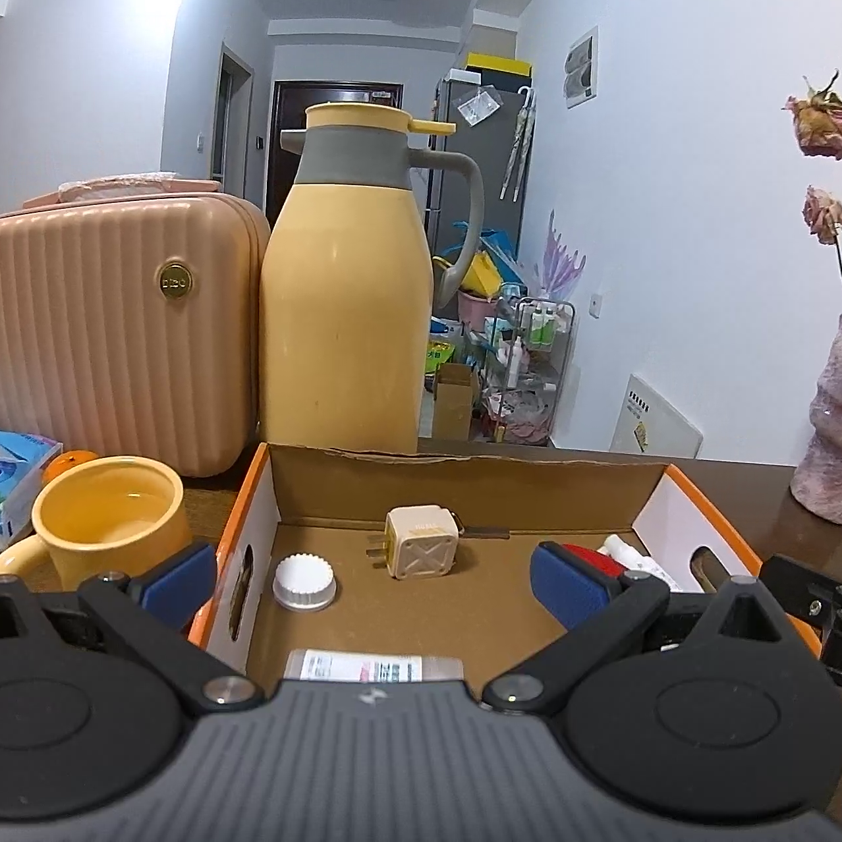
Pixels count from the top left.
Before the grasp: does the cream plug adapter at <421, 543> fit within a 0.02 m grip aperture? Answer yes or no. No
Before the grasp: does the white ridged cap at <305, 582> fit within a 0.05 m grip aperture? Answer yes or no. Yes
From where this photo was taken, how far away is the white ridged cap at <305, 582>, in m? 0.293 m
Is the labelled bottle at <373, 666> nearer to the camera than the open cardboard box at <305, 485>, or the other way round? The labelled bottle
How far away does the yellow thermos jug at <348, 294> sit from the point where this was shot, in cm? 33.5 cm
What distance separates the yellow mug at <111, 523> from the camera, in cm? 29.0 cm
